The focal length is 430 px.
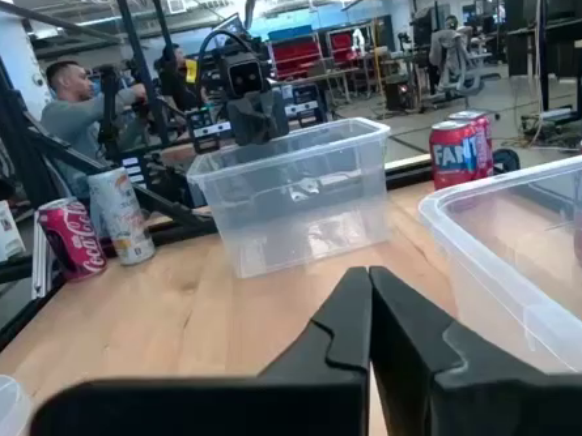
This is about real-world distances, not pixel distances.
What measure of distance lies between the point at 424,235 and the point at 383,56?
5.071m

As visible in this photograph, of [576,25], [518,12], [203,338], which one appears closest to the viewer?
[203,338]

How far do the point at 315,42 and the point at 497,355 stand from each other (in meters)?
5.477

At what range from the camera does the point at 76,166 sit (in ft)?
2.351

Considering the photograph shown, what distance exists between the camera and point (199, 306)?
0.498 m

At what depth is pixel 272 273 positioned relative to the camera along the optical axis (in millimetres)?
538

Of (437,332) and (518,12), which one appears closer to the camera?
(437,332)

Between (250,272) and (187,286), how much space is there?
0.083 metres

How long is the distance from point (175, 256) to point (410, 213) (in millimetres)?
364

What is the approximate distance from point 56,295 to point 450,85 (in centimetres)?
511.2

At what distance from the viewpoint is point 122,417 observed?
0.036 meters

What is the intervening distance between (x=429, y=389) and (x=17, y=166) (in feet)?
2.645

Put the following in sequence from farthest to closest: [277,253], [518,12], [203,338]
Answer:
1. [518,12]
2. [277,253]
3. [203,338]

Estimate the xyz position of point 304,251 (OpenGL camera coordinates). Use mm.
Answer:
(18, -44, -554)

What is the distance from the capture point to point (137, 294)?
0.571 metres

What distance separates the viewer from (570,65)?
3.498 meters

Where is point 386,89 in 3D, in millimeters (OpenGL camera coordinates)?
(1186, 1592, -5145)

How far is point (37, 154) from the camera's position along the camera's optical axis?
722 millimetres

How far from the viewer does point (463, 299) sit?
255mm

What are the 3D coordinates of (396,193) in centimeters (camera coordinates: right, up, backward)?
(18.5, 4.2, -72.2)

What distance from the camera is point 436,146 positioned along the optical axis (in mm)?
609

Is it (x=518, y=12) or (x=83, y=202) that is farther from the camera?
(x=518, y=12)

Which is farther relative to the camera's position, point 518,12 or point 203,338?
point 518,12
